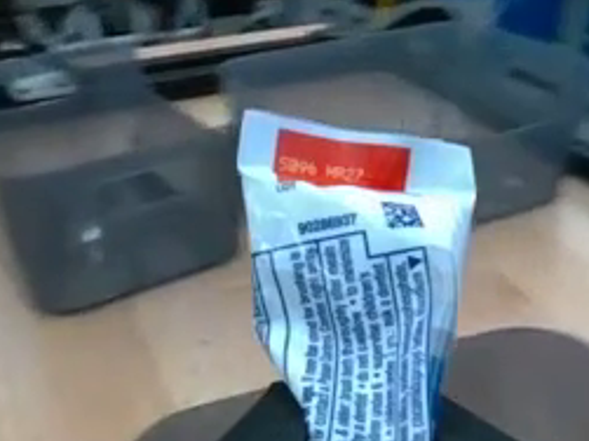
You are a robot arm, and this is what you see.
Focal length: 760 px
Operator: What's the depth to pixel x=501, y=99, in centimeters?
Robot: 55.0 cm, roughly.
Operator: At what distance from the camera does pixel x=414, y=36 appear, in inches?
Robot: 24.0 in from the camera.
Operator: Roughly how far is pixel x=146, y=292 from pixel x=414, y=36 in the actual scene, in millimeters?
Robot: 324 mm
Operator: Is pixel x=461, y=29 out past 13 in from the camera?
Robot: yes
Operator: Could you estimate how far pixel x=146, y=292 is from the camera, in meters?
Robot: Roughly 0.402 m from the viewpoint.
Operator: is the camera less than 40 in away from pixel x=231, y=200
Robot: yes
